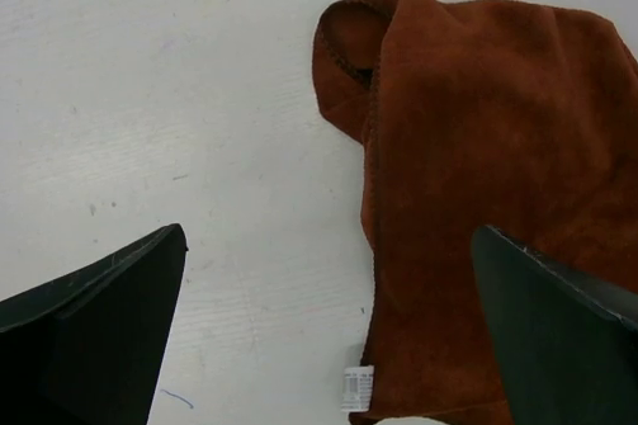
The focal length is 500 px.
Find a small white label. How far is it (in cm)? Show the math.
Position in the image: (357, 376)
Opposite edges: (356, 411), (359, 367)
Size in the image = sqrt((359 - 356)^2 + (411 - 367)^2) = 44 px
True size: about 2.4 cm
Depth = focal length * true size / size in the image = 500 * 2.4 / 44 = 27.3 cm
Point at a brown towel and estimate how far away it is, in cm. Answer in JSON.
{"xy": [513, 116], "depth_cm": 25.1}
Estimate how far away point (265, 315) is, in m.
0.315
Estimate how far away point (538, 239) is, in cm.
27.1
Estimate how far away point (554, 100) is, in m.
0.252
